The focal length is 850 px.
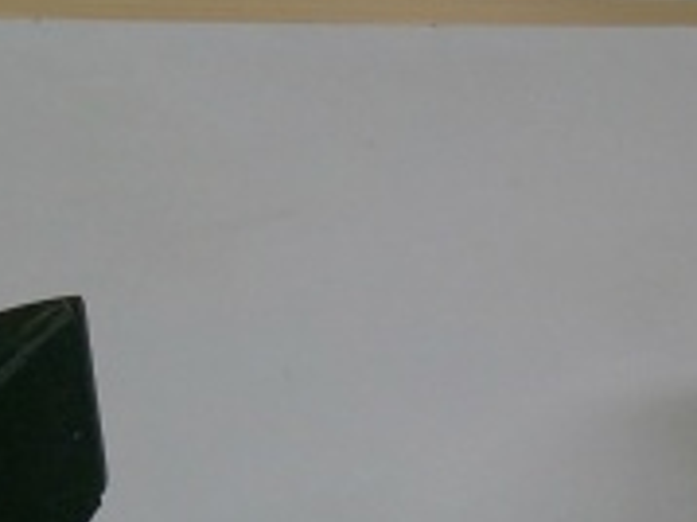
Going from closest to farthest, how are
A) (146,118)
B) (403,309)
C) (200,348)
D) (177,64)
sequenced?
(200,348) < (403,309) < (146,118) < (177,64)

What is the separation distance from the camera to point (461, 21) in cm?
51.9

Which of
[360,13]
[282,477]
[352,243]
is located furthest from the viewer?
[360,13]

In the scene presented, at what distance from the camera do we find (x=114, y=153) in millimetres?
331

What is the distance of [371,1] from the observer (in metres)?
0.518

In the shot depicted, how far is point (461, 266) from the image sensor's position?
1.021ft

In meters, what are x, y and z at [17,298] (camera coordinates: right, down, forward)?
(-0.098, 0.012, 0.267)

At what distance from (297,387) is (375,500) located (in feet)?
0.147

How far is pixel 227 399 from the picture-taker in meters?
0.248

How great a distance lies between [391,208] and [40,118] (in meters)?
0.137

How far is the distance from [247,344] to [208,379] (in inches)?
0.73

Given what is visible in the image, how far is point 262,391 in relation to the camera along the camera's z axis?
252 millimetres

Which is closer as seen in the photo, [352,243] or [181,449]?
[181,449]

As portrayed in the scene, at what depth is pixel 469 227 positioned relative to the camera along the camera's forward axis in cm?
33.0

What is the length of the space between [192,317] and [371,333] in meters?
0.056

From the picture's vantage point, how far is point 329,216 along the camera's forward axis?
32.2cm

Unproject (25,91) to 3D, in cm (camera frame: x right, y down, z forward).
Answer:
(-12.5, -6.6, 35.4)

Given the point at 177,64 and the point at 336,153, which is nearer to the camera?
the point at 336,153

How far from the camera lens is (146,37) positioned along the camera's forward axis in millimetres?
404

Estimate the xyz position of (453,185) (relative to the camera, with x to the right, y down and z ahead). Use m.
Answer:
(0.044, -0.031, 0.351)

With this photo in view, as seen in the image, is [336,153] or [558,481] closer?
[558,481]

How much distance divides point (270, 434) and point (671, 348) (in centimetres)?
14.9

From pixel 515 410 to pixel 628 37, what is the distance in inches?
12.84
